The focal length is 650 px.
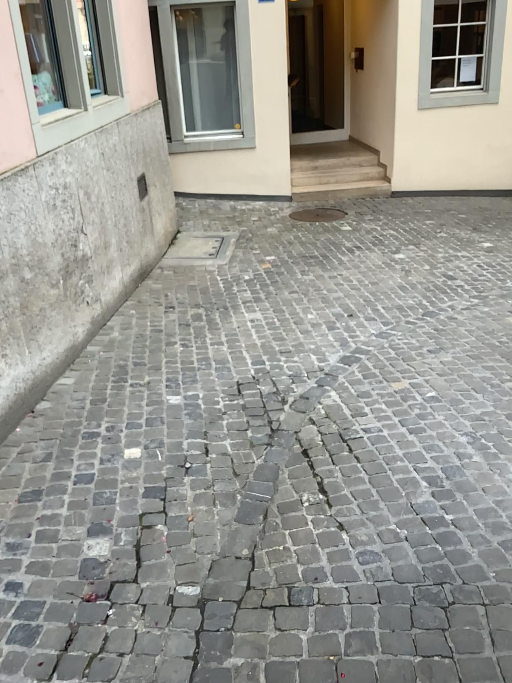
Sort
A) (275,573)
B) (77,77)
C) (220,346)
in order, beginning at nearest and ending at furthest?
(275,573)
(220,346)
(77,77)

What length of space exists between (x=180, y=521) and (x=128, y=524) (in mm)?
207

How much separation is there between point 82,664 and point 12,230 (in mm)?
2225

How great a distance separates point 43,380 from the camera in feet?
12.0

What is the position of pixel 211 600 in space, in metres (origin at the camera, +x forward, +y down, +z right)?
(2.20, 0.87, -0.15)

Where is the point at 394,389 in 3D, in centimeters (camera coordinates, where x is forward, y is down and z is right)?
(372, 27, 79)

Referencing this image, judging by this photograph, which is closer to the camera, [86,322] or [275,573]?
[275,573]

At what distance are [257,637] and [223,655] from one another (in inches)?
4.7

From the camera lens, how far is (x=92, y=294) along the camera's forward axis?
4612 mm

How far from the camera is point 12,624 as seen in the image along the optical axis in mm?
2088

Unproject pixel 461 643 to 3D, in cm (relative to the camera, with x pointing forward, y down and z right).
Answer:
(194, 89, 61)

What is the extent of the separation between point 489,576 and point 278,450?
3.88ft

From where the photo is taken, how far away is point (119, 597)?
87.2 inches

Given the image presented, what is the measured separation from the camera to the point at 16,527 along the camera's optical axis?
2.58 meters

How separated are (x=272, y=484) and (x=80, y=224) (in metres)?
2.47

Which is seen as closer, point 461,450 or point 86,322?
point 461,450

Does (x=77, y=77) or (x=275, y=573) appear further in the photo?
(x=77, y=77)

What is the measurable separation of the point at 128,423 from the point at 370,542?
4.93 feet

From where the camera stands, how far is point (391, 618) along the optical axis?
206cm

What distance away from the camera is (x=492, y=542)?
2.37 metres

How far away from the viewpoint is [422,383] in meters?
3.79

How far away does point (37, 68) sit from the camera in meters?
4.30

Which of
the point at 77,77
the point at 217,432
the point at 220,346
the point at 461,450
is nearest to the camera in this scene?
the point at 461,450
